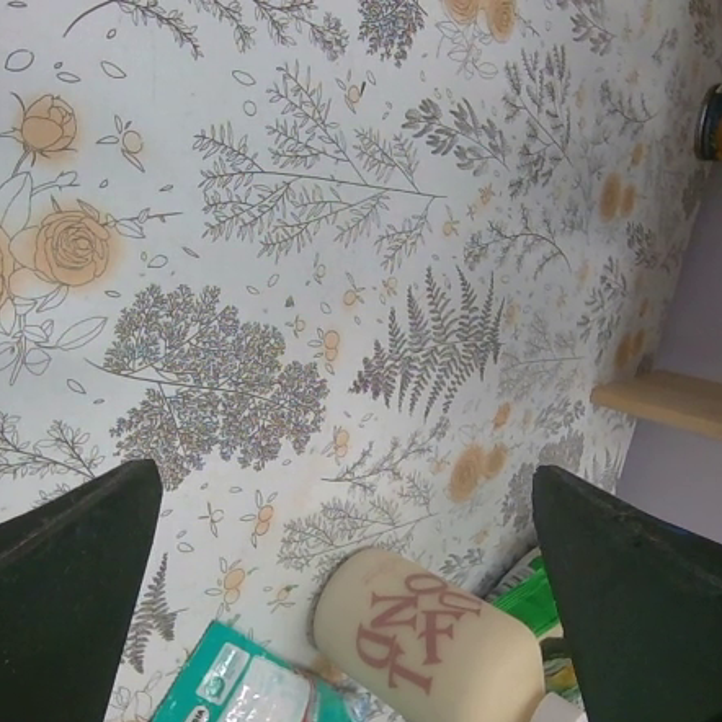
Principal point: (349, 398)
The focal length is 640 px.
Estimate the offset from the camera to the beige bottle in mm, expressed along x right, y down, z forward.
(45, 132, 330)
